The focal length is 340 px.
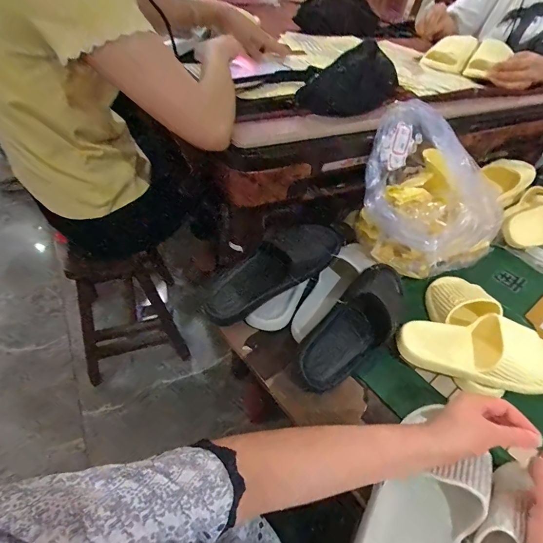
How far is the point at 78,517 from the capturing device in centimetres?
22.0

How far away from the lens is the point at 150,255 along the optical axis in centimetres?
101.7

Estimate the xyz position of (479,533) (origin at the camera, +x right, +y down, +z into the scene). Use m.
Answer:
(0.224, 0.281, 0.365)

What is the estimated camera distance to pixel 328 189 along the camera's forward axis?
0.667 meters

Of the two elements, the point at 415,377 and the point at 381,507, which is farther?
the point at 415,377

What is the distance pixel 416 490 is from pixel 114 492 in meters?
0.338

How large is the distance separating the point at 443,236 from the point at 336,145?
0.245 m

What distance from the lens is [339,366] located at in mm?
523

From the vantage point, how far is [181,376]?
1111 mm

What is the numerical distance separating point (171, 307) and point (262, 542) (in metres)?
0.924

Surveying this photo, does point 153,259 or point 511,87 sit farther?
point 153,259

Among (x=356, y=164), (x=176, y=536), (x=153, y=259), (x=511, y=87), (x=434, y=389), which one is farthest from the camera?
(x=153, y=259)

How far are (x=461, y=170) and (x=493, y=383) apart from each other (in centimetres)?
35.9

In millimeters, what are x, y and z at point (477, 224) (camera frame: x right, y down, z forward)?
(338, -76, 558)

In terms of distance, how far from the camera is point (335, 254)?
0.632 metres

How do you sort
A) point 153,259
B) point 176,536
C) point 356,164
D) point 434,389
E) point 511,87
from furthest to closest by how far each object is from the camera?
point 153,259, point 511,87, point 356,164, point 434,389, point 176,536

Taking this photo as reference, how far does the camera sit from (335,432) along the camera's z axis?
395 mm

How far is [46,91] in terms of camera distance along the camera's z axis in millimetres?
481

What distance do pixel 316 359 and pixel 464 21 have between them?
1.407m

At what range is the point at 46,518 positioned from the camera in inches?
8.29

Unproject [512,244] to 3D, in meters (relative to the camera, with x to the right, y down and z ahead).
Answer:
(0.563, -0.063, 0.795)

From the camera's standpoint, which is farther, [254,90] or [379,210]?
[254,90]

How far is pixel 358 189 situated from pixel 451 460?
0.491 metres
